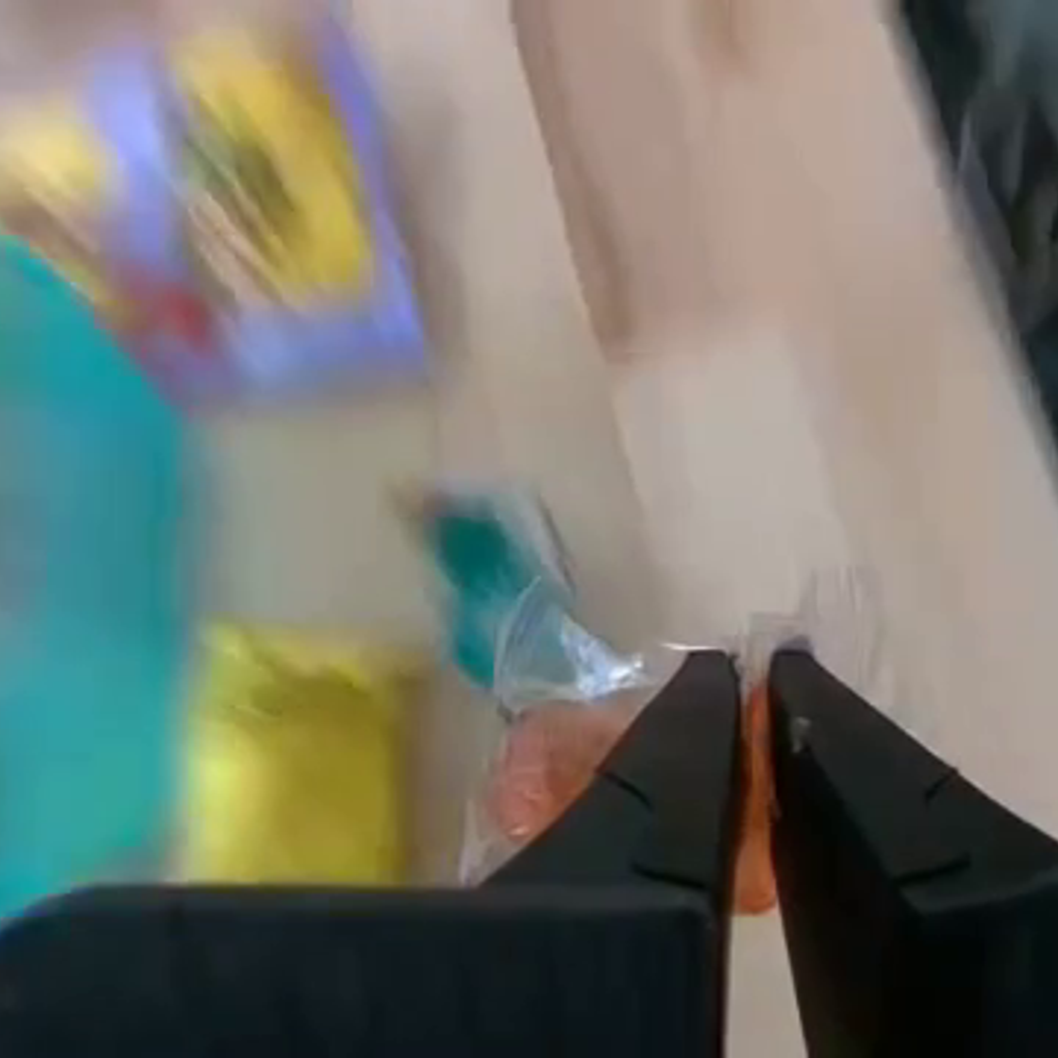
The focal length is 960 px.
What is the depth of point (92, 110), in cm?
23.4
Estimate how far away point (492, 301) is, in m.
0.23
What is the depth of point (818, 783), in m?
0.07
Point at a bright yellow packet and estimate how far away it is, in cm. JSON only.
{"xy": [301, 709], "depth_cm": 19.8}
